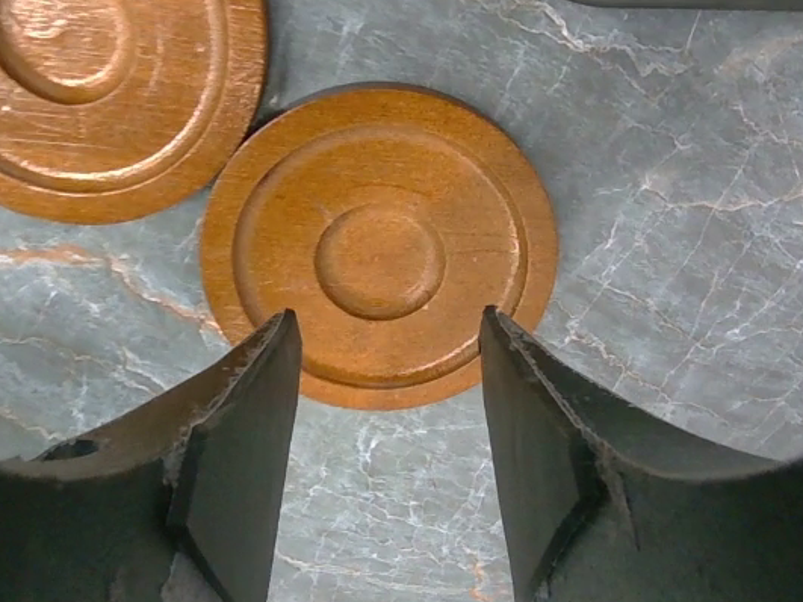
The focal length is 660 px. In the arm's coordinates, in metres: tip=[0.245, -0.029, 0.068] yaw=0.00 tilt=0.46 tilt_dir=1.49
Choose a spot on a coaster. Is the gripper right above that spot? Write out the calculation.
Coaster: pixel (49, 11)
Going straight down, the gripper lands at: (383, 232)
Gap right in the picture ≈ -0.087 m
Gap up in the picture ≈ 0.064 m
Picture right, in the arm's axes = (cos(yaw), sin(yaw)) = (cos(0.00), sin(0.00)) = (1.000, 0.000)
Picture up, in the arm's axes = (-sin(yaw), cos(yaw)) = (0.000, 1.000)
Move = gap right * picture right + gap up * picture up = -0.087 * (1.000, 0.000) + 0.064 * (0.000, 1.000) = (-0.087, 0.064) m
Target = tip + move = (0.245, -0.029) + (-0.087, 0.064) = (0.158, 0.035) m
Distance to move = sqrt((-0.087)^2 + 0.064^2) = 0.108 m
Lined up (within 0.02 m)? 0.108 >= 0.02, so no
